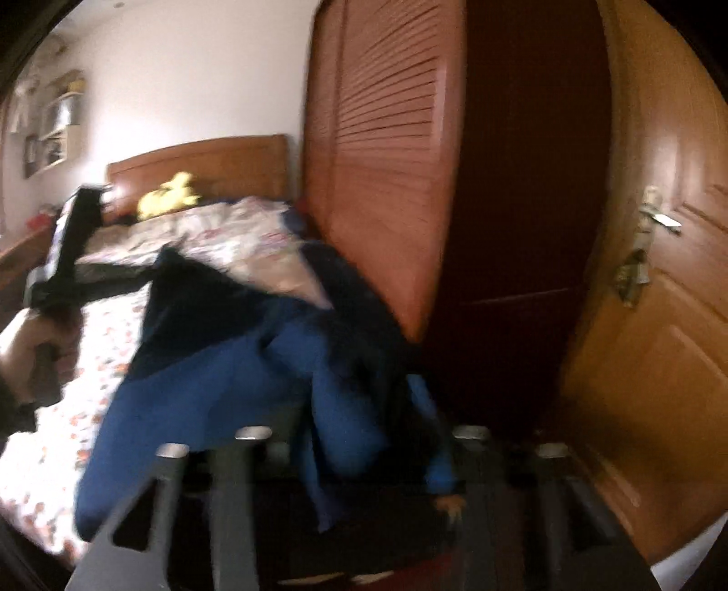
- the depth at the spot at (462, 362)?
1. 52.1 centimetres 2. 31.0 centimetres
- 1
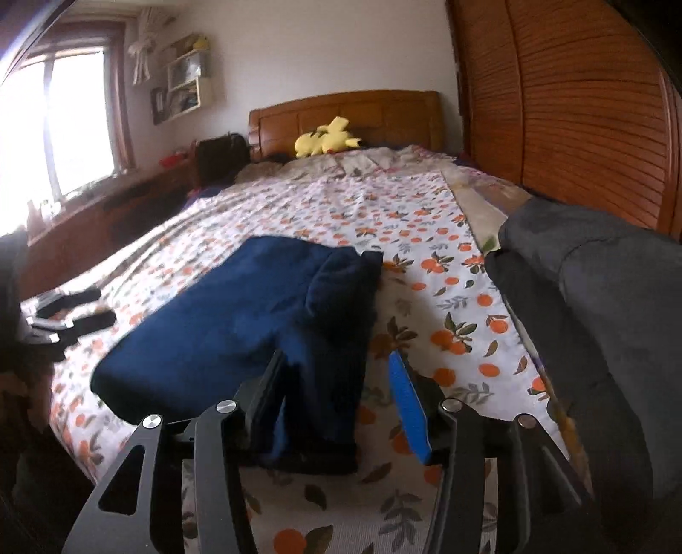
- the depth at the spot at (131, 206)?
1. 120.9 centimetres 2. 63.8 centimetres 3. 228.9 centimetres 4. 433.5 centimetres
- 1
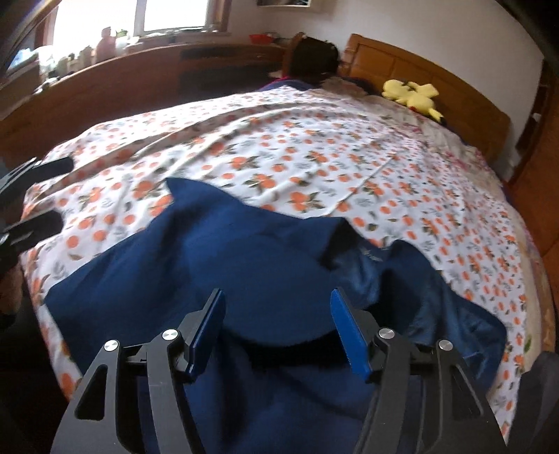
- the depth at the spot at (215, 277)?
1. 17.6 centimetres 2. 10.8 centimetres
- 1
